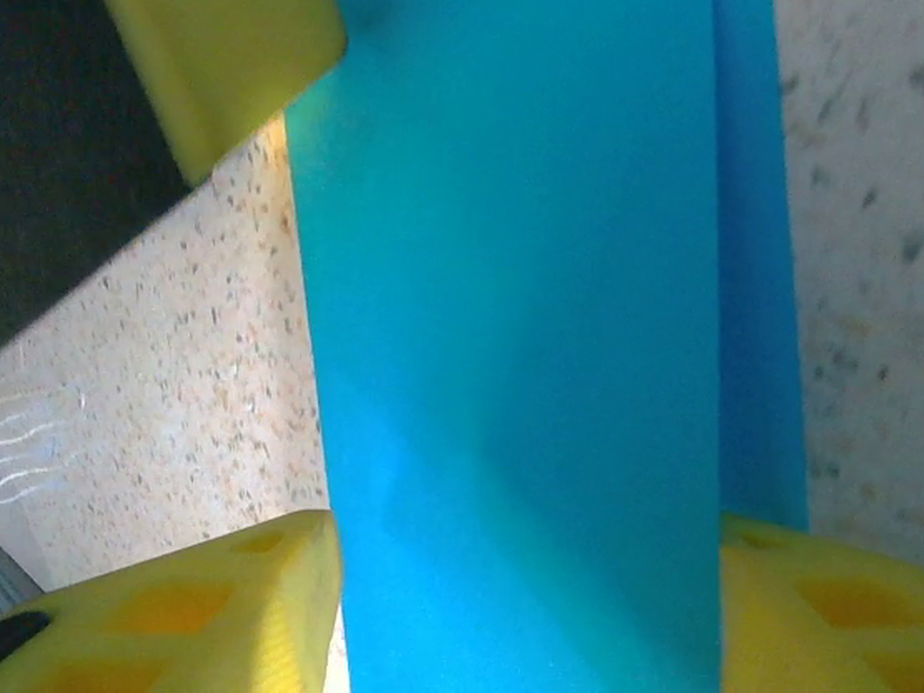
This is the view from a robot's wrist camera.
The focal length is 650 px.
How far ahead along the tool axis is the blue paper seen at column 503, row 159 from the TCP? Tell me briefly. Approx. 3.7 cm.
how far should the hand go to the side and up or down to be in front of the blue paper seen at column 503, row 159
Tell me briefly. Just 0.0 cm to the left and 4.6 cm up.
